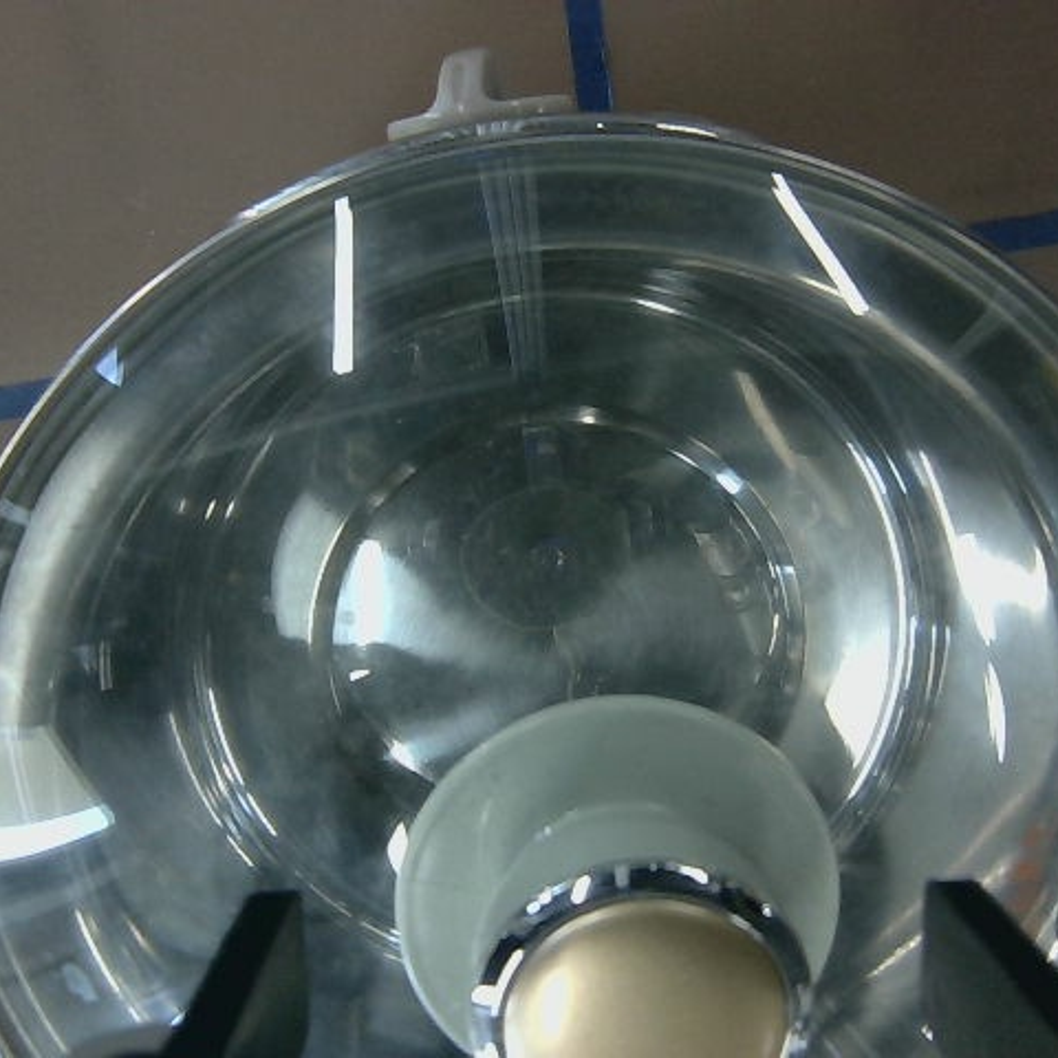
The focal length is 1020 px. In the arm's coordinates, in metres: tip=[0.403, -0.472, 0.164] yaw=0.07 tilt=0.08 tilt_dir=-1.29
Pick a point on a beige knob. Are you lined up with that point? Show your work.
Beige knob: at (640, 979)
Going straight down, the gripper lands at: (606, 905)
Gap right in the image: about 0.002 m
Gap up in the image: about 0.005 m (measured parallel to the ground, though from here the point appears below the landing spot)
Image right, in the arm's axes = (cos(yaw), sin(yaw)) = (cos(0.07), sin(0.07)) = (0.998, 0.070)
Image up, in the arm's axes = (-sin(yaw), cos(yaw)) = (-0.070, 0.998)
Move = gap right * image right + gap up * image up = 0.002 * (0.998, 0.070) + 0.005 * (-0.070, 0.998) = (0.002, 0.005) m
Goal = tip + move = (0.403, -0.472) + (0.002, 0.005) = (0.405, -0.467) m
Length of the move = sqrt(0.002^2 + 0.005^2) = 0.005 m
Lined up (within 0.02 m)? 0.005 < 0.02, so yes
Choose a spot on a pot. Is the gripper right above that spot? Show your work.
Pot: at (532, 413)
Going straight down, the gripper lands at: (606, 905)
Gap right in the image: about -0.008 m
Gap up in the image: about 0.071 m
Image right, in the arm's axes = (cos(yaw), sin(yaw)) = (cos(0.07), sin(0.07)) = (0.998, 0.070)
Image up, in the arm's axes = (-sin(yaw), cos(yaw)) = (-0.070, 0.998)
Move = gap right * image right + gap up * image up = -0.008 * (0.998, 0.070) + 0.071 * (-0.070, 0.998) = (-0.013, 0.070) m
Goal = tip + move = (0.403, -0.472) + (-0.013, 0.070) = (0.390, -0.402) m
Length of the move = sqrt((-0.013)^2 + 0.070^2) = 0.071 m
Lined up (within 0.02 m)? 0.071 >= 0.02, so no
